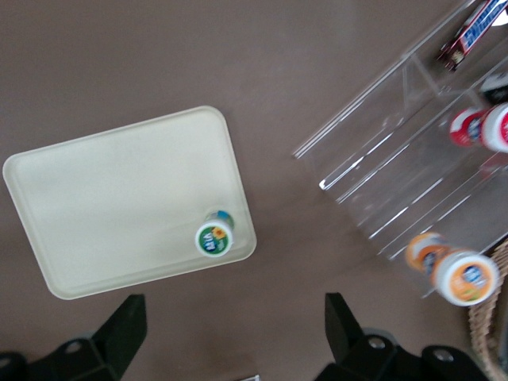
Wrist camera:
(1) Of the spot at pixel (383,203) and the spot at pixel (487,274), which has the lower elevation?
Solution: The spot at pixel (383,203)
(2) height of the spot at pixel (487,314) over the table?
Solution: ~0.039 m
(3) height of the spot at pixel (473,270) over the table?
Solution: ~0.231 m
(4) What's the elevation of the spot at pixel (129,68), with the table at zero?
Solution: ~0.000 m
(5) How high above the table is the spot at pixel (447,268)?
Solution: ~0.226 m
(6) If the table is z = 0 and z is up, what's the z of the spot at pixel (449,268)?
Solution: ~0.228 m
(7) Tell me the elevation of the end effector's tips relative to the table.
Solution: ~0.370 m
